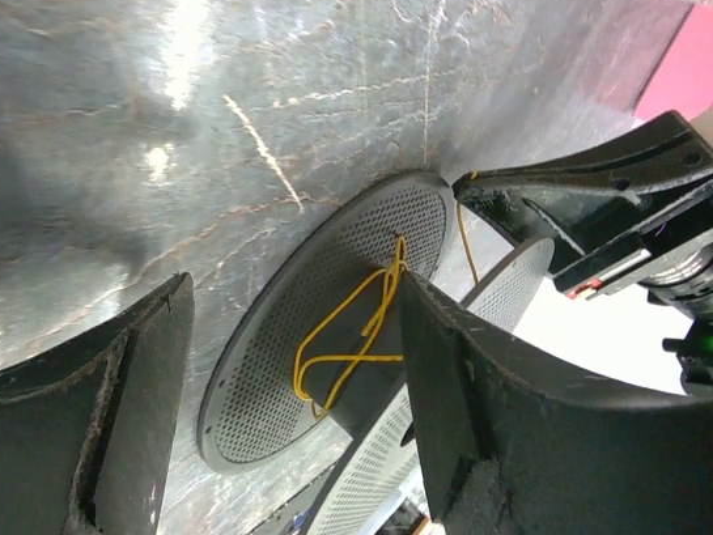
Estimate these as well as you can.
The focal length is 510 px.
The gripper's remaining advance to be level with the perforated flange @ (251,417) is 0.8 centimetres.
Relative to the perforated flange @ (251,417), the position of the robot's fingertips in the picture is higher.
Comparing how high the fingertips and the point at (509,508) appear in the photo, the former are higher.
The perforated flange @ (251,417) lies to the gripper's left.
